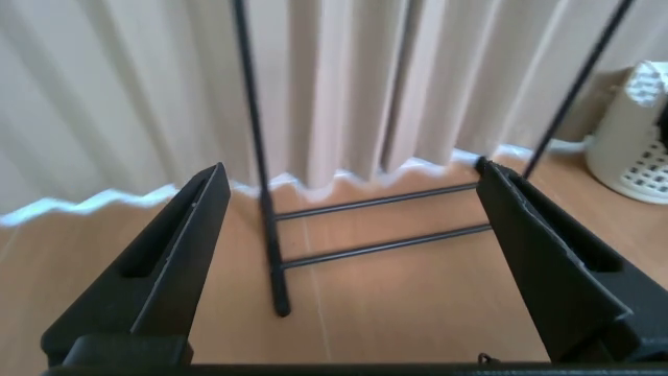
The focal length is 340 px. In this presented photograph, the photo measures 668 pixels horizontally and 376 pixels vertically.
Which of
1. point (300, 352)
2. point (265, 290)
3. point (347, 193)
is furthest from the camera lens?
point (347, 193)

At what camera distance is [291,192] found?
1122mm

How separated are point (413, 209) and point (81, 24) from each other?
3.138ft

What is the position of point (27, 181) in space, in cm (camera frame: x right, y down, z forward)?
(-86.3, -1.5, 97.1)

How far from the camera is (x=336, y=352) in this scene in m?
0.769

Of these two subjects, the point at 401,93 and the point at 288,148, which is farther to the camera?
the point at 288,148

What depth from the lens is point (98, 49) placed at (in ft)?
2.454

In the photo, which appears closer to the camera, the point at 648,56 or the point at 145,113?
the point at 145,113

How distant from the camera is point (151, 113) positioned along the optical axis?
0.838m

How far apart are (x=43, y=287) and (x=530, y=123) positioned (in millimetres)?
1546

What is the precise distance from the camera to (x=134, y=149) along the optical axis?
948mm

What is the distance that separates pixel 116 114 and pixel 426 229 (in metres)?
0.901

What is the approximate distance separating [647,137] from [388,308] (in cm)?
90.5

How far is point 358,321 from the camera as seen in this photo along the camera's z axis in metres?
0.822

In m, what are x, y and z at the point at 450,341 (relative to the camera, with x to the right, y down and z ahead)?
(0.281, 0.361, 0.794)

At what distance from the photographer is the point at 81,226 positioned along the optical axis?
102.6cm

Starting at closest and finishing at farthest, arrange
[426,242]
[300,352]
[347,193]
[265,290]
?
[300,352]
[265,290]
[426,242]
[347,193]

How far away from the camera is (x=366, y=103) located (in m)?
0.945

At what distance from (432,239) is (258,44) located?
0.696 meters

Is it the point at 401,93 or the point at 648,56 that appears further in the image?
the point at 648,56

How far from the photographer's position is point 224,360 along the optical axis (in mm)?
745

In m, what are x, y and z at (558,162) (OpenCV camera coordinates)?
(0.850, -0.090, 1.261)

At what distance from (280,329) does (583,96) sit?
1.227 metres
